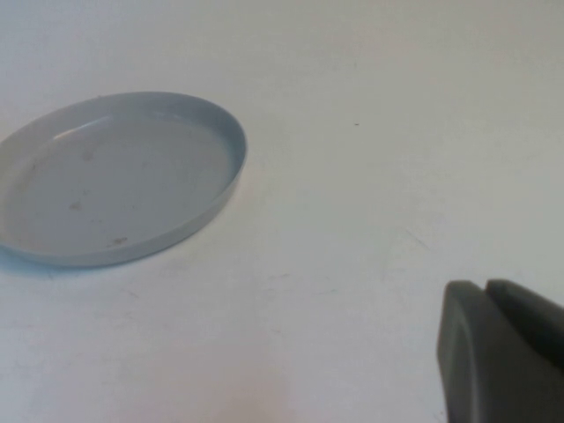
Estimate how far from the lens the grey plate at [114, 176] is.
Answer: approx. 0.395 metres
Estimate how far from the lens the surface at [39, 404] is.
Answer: approx. 0.262 metres
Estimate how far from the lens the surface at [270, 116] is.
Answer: approx. 0.455 metres
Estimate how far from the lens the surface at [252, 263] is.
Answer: approx. 0.328 metres
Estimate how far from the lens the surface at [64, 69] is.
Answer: approx. 0.527 metres
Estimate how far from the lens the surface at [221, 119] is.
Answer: approx. 0.424 metres
